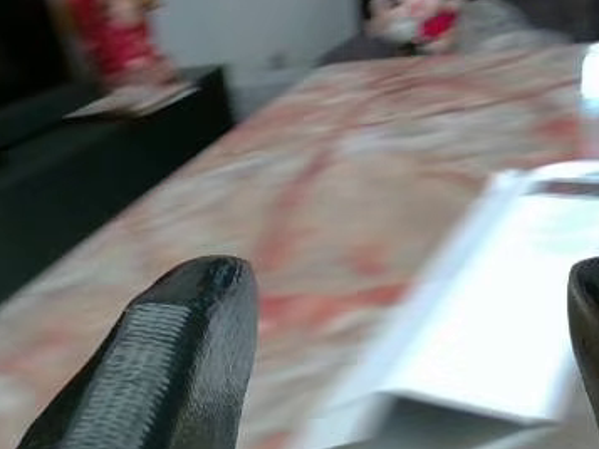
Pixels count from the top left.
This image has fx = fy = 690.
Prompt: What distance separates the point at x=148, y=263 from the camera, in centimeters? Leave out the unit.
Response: 50.2

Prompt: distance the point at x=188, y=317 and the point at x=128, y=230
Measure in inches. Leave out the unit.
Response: 20.1

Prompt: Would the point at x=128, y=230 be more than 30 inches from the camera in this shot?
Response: No

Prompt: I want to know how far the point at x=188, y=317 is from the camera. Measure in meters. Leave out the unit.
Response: 0.075

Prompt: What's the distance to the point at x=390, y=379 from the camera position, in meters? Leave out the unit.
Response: 0.271

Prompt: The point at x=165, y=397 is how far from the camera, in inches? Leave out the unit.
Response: 2.5

